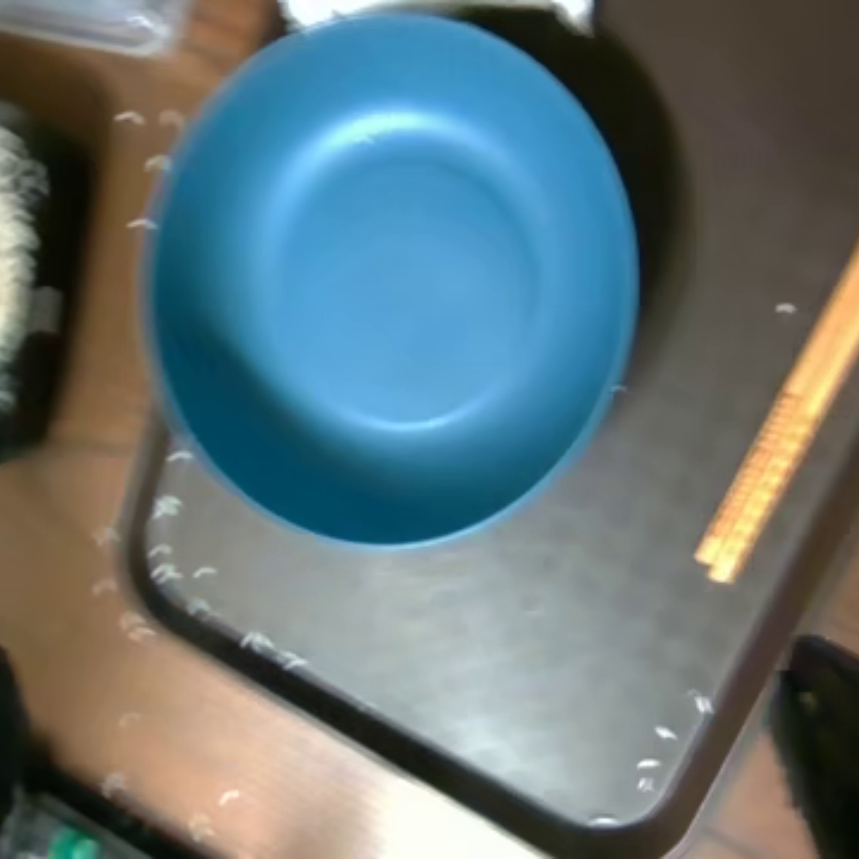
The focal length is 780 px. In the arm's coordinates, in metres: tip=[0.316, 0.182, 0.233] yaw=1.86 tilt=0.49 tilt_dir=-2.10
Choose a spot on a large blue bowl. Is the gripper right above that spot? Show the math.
Large blue bowl: pixel (394, 282)
Where the gripper would land: (585, 468)
Error right in the picture ≈ -0.080 m
Error up in the picture ≈ 0.077 m
Picture right, in the arm's axes = (cos(yaw), sin(yaw)) = (cos(1.86), sin(1.86)) = (-0.285, 0.958)
Picture up, in the arm's axes = (-sin(yaw), cos(yaw)) = (-0.958, -0.285)
Move = error right × picture right + error up × picture up = -0.080 × (-0.285, 0.958) + 0.077 × (-0.958, -0.285) = (-0.051, -0.099) m
Target = tip + move = (0.316, 0.182) + (-0.051, -0.099) = (0.265, 0.083) m
Distance to move = √((-0.051)² + (-0.099)²) = 0.111 m
Lined up (within 0.02 m)? 0.111 ≥ 0.02, so no
